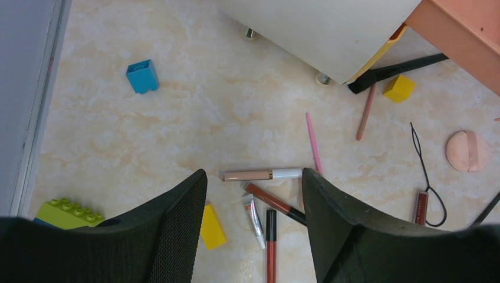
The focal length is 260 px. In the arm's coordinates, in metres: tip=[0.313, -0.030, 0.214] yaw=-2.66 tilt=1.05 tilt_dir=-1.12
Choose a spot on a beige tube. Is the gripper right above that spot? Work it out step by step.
Beige tube: pixel (263, 174)
Where the gripper would land: (246, 182)
Gap right in the image ≈ 0.021 m
Gap up in the image ≈ 0.010 m
Image right, in the arm's axes = (cos(yaw), sin(yaw)) = (cos(-2.66), sin(-2.66)) = (-0.886, -0.463)
Image up, in the arm's axes = (-sin(yaw), cos(yaw)) = (0.463, -0.886)
Move = gap right × image right + gap up × image up = 0.021 × (-0.886, -0.463) + 0.010 × (0.463, -0.886) = (-0.014, -0.019) m
New position = tip + move = (0.313, -0.030) + (-0.014, -0.019) = (0.299, -0.049) m
Length of the move = √((-0.014)² + (-0.019)²) = 0.024 m
Lined up (within 0.02 m)? 0.024 ≥ 0.02, so no
